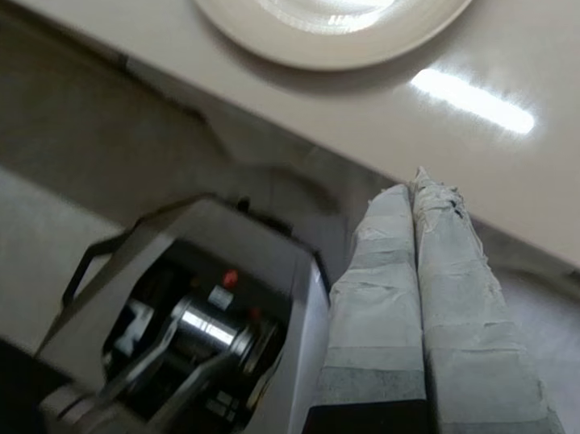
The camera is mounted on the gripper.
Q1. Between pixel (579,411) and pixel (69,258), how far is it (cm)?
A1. 126.2 centimeters

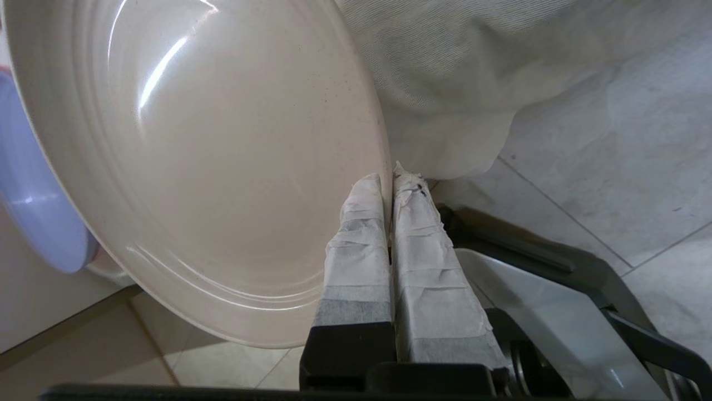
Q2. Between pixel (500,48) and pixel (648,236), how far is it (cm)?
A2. 56.1 centimeters

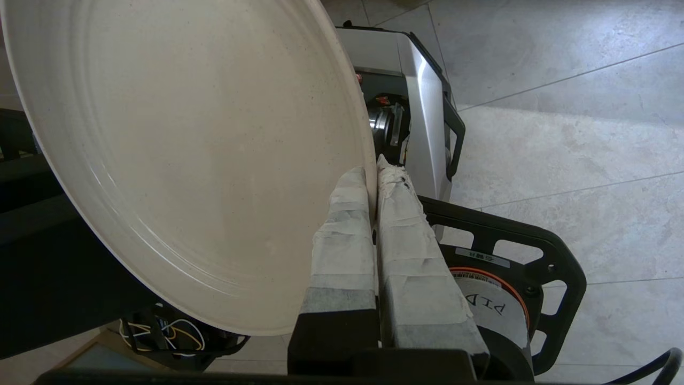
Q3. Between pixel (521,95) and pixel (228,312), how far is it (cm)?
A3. 104.6 centimeters

